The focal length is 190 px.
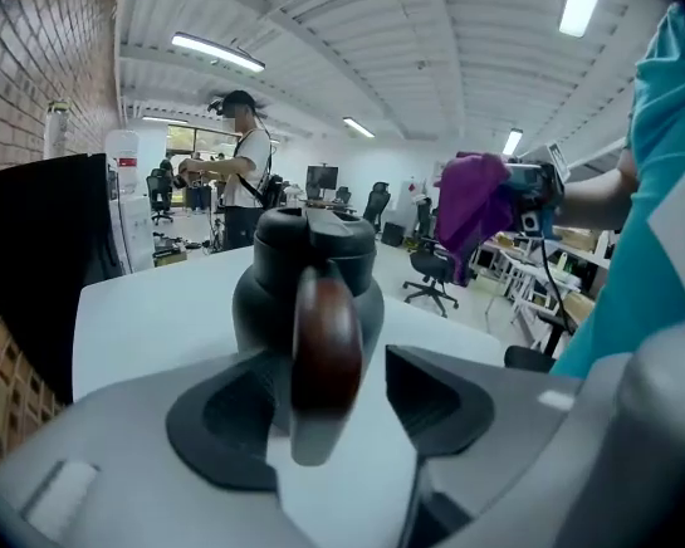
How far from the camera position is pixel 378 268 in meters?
3.125

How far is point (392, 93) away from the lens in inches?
94.10

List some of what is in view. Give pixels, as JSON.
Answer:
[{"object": "brown handle", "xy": [327, 346]}]

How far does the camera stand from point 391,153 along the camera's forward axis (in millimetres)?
4219

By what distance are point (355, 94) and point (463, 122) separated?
2082mm

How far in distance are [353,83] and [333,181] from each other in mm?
2980

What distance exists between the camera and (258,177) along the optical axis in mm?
1001

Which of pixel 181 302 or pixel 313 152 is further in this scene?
pixel 313 152

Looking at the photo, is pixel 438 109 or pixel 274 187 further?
pixel 438 109

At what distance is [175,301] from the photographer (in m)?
0.316

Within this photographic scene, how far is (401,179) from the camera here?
14.157 feet

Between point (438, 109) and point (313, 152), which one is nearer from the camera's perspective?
point (438, 109)

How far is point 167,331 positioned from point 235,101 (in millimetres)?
1262

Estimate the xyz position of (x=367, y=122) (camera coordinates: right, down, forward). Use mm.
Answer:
(643, -3582, 3666)

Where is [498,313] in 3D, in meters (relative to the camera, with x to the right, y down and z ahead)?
(2.176, 0.594, 2.241)

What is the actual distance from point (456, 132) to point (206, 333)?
5116 millimetres

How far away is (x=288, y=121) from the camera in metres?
4.127

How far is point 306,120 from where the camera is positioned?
157.49 inches
